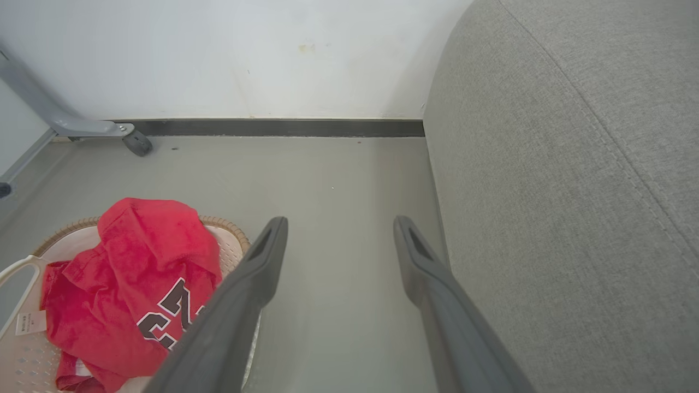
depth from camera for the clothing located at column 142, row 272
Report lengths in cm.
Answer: 34.0 centimeters
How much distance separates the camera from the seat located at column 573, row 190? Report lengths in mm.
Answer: 166 millimeters
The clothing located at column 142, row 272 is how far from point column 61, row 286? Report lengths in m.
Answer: 0.112 meters
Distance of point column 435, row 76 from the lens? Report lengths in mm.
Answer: 460 millimeters
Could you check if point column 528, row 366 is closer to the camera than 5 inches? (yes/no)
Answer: no
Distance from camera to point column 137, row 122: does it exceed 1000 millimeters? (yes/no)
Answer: no
